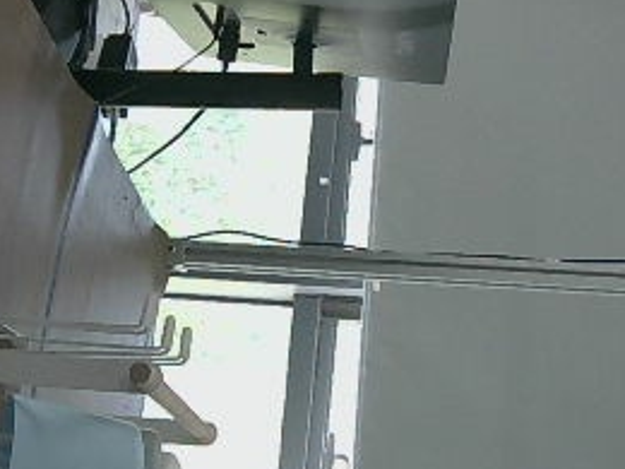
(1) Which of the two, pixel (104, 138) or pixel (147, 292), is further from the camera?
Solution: pixel (147, 292)
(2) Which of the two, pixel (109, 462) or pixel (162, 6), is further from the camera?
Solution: pixel (162, 6)
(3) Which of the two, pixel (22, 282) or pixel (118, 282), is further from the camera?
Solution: pixel (118, 282)
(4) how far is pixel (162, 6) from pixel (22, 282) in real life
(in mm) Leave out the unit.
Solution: 377
